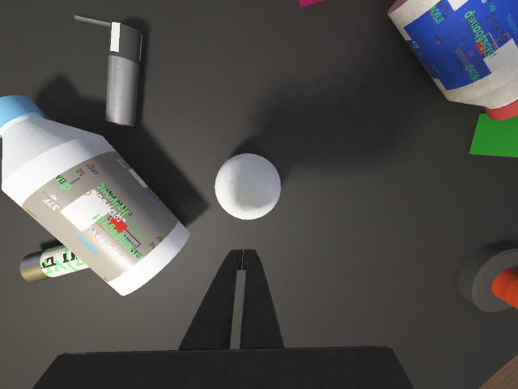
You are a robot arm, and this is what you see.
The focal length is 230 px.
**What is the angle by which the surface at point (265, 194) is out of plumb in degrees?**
67°.

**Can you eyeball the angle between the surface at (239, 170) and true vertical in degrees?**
47°.

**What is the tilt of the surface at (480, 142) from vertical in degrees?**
0°.

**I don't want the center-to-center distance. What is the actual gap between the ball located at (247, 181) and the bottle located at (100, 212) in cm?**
3.7 centimetres.

